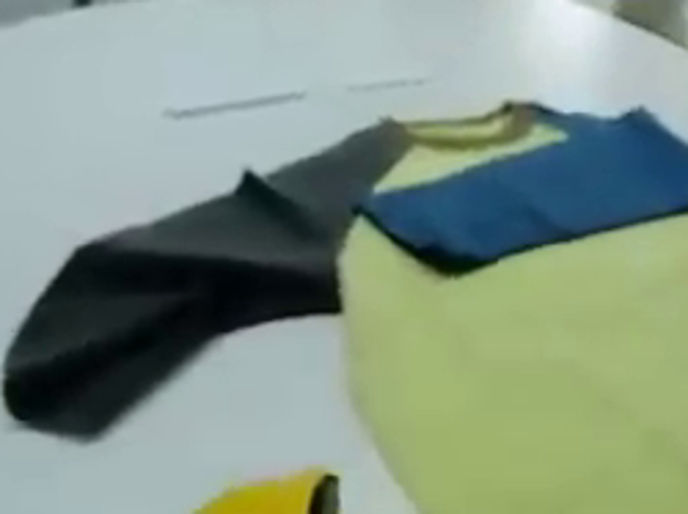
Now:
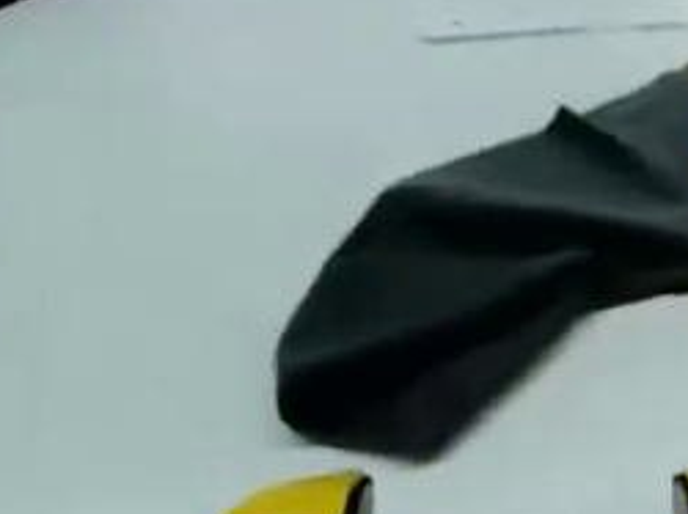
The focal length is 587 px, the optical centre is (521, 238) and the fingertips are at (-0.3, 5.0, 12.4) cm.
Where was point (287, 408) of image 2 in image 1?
[11, 400]
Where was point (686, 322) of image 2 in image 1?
[300, 342]
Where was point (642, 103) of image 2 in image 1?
[327, 159]
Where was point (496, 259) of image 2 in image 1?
[142, 296]
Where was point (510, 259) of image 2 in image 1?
[151, 296]
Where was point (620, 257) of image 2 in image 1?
[247, 291]
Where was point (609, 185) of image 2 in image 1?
[263, 232]
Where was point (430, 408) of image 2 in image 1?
[96, 403]
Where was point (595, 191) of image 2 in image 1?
[246, 238]
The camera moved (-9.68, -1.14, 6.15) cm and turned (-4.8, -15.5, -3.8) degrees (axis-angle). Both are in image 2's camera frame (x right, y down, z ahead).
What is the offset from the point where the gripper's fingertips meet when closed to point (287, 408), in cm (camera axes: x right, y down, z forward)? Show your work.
In image 1: (11, 400)
Lens distortion: too large to triangulate
Estimated depth ≈ 16.6 cm
Right of the camera ≈ -7.2 cm
Down from the camera ≈ 5.3 cm
From the fingertips = (right, down, depth) - fingertips = (-7.2, 5.3, 16.6) - (-0.3, 5.0, 12.4) = (-6.9, 0.3, 4.2) cm
If I closed now, would that point be between the fingertips? no
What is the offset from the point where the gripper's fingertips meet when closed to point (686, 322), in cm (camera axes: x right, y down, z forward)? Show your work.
In image 1: (300, 342)
Lens distortion: too large to triangulate
Estimated depth ≈ 21.6 cm
Right of the camera ≈ 6.3 cm
Down from the camera ≈ 3.2 cm
From the fingertips = (right, down, depth) - fingertips = (6.3, 3.2, 21.6) - (-0.3, 5.0, 12.4) = (6.6, -1.8, 9.2) cm
If I closed now, would that point be between the fingertips? no
